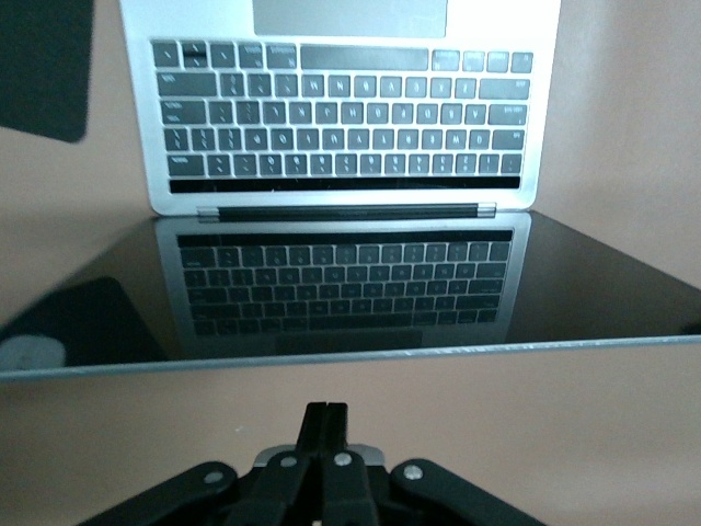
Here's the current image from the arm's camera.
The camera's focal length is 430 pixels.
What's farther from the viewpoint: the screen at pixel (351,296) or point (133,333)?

the screen at pixel (351,296)

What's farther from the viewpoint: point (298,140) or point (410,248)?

point (298,140)

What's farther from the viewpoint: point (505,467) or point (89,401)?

point (505,467)

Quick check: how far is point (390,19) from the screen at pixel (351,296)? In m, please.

0.210 m

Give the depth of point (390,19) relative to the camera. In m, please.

0.293 m

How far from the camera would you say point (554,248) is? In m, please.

0.257 m

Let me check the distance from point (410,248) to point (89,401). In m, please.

0.308 m

